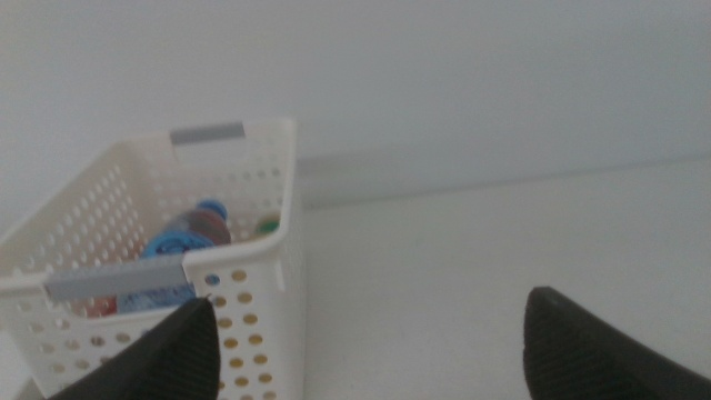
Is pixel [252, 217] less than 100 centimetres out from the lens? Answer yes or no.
yes

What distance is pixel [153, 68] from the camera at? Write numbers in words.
fifty-five centimetres

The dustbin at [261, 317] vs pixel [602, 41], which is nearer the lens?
the dustbin at [261, 317]

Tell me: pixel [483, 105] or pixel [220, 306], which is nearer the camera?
pixel [220, 306]

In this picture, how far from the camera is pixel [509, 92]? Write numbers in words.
sixty-one centimetres

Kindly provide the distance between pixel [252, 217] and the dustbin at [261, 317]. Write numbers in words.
twenty-six centimetres

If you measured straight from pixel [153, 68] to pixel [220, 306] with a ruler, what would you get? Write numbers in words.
thirty-seven centimetres

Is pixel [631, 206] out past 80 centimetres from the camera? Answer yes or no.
no

